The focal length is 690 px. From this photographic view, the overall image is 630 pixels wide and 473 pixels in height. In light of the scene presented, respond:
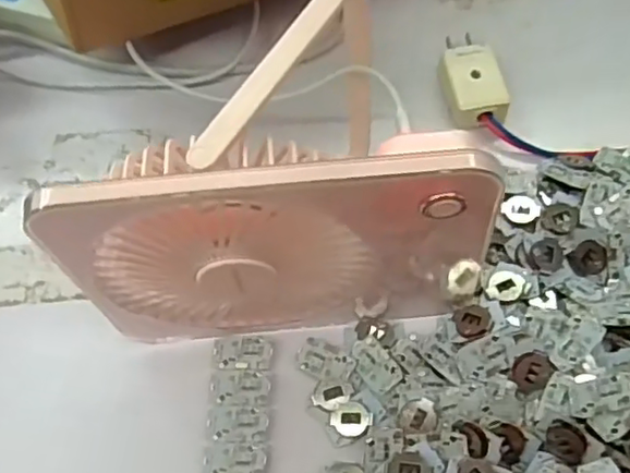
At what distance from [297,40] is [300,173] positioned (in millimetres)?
57

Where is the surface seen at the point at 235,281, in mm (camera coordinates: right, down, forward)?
(-34, 20, 302)

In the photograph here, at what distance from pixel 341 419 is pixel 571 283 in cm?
13.9

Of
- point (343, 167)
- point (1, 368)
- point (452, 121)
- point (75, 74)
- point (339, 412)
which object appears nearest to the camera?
point (343, 167)

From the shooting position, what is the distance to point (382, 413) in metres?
0.330

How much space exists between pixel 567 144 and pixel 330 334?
0.599ft

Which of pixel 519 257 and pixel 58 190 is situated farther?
pixel 519 257

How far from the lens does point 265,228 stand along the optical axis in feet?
1.003

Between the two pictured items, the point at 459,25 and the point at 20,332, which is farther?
the point at 459,25

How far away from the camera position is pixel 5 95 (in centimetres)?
44.8

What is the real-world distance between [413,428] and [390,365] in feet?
0.113

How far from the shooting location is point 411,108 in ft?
1.407

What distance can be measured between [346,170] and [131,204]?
78 mm

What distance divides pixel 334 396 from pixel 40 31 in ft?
0.948

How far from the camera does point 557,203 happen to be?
37.1cm

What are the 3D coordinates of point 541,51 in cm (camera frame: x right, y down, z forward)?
(14.6, -11.8, 44.2)

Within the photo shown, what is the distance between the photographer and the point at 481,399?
31.7cm

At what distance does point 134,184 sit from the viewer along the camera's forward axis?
0.828 feet

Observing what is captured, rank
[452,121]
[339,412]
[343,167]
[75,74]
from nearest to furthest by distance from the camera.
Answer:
1. [343,167]
2. [339,412]
3. [452,121]
4. [75,74]

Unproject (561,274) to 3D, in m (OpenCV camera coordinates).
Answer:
(0.131, 0.020, 0.355)

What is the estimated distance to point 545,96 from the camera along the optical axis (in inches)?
16.78

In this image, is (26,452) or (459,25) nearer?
(26,452)

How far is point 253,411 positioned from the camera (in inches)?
13.33
